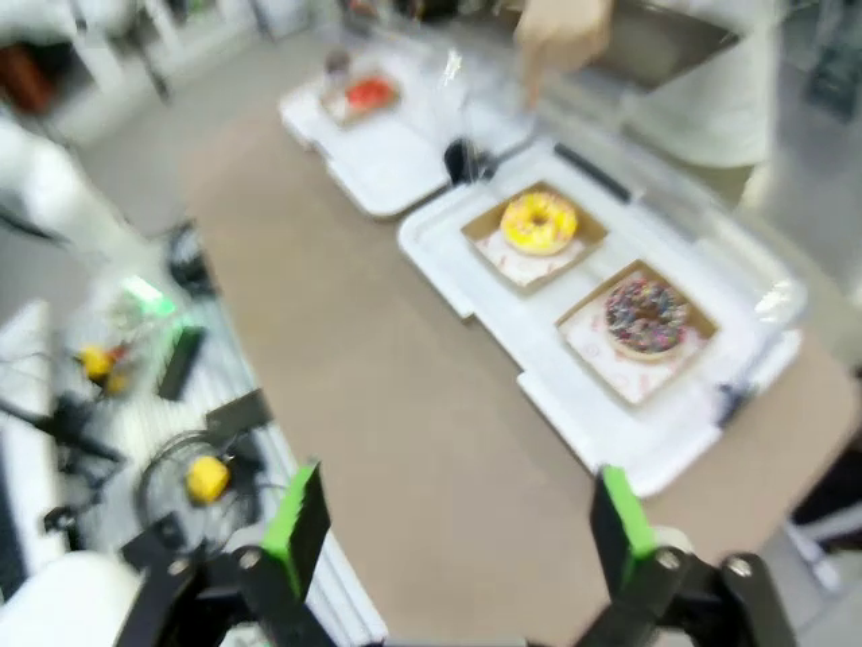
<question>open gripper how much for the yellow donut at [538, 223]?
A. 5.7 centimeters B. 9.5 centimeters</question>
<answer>B</answer>
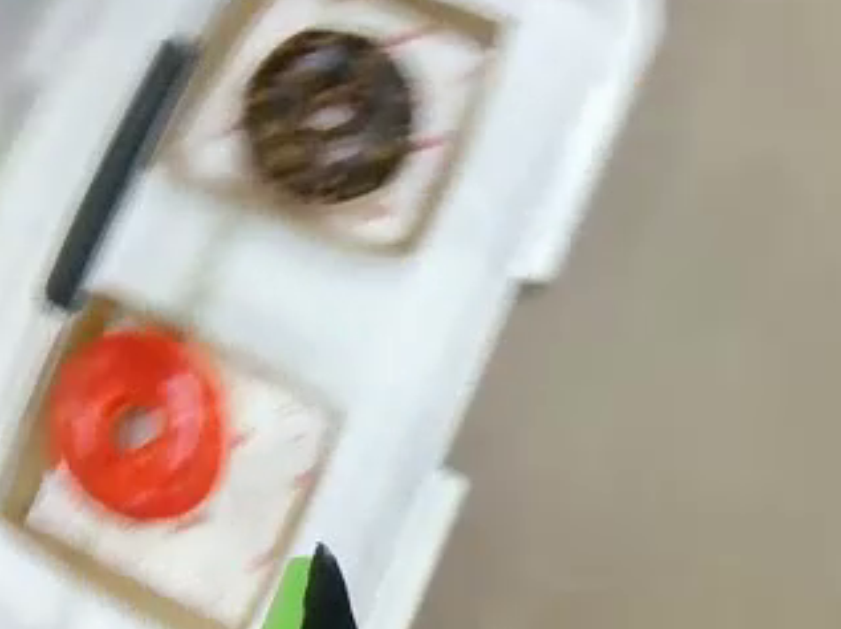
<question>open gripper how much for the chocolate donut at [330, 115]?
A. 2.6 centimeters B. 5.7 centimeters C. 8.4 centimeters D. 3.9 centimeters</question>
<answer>C</answer>
